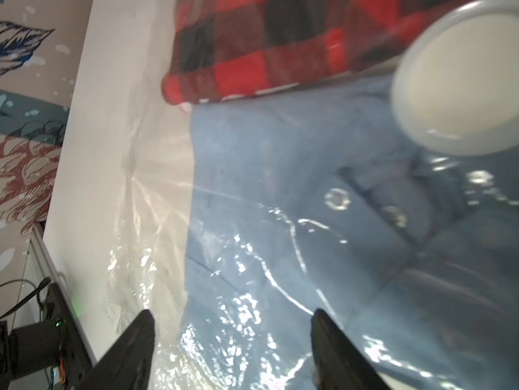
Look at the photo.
To center on the plaid shirt at (277, 24), the arm must translate right.
In the wrist camera frame, the gripper points at the plaid shirt at (277, 24) by going up.
The forward distance from the fingertips along the tool axis to the plaid shirt at (277, 24) is 0.110 m.
